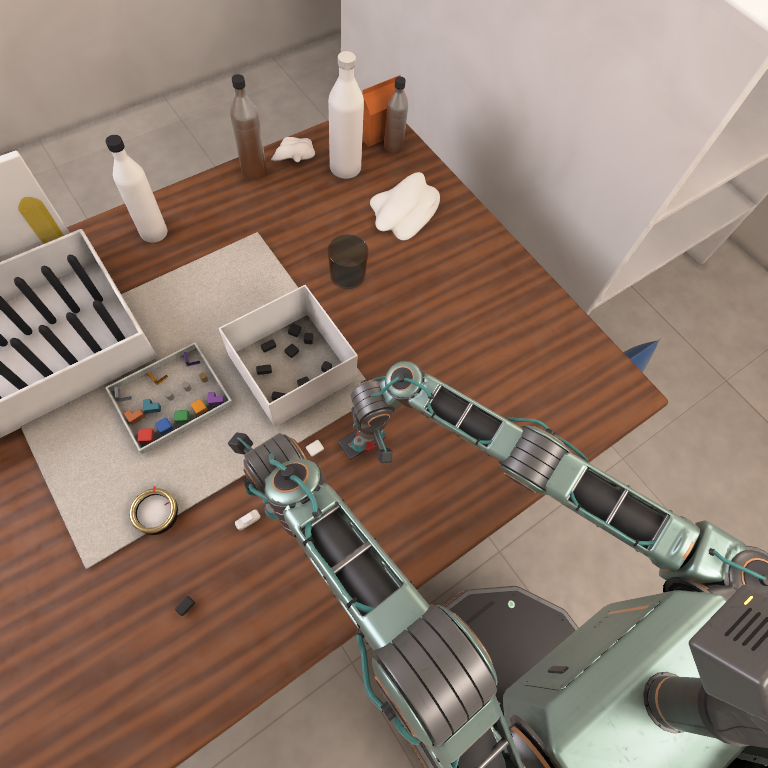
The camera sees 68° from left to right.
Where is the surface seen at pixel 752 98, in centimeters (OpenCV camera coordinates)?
(116.8, -90.5, 180.1)

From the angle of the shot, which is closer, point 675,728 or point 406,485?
point 675,728

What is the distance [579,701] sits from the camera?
0.738m

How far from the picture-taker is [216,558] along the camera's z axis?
45.51 inches

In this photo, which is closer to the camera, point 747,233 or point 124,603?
point 124,603

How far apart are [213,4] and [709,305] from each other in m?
2.577

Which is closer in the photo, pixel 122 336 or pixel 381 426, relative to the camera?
pixel 381 426

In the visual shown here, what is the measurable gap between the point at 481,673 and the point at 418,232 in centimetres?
125.4

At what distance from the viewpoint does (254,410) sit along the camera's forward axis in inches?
50.88

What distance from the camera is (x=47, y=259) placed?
1347 millimetres

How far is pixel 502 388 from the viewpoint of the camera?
1.370 metres

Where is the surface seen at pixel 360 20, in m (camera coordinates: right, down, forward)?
(-0.092, -1.416, 2.213)

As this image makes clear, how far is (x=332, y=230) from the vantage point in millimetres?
1543

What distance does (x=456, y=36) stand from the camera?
1.817 m

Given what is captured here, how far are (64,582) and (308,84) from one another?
2605 mm

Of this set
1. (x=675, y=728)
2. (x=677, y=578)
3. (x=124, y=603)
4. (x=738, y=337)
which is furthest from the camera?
(x=738, y=337)

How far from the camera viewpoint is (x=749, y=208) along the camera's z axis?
2.188m

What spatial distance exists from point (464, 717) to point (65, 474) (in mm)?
1025

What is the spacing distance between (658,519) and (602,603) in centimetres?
115.3

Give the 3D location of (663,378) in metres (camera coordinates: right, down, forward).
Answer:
(1.118, -0.022, 2.273)

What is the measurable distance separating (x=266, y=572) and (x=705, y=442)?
178.6cm

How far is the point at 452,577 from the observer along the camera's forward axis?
74.21 inches

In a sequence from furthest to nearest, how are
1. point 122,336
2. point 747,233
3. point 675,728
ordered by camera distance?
point 747,233 > point 122,336 > point 675,728
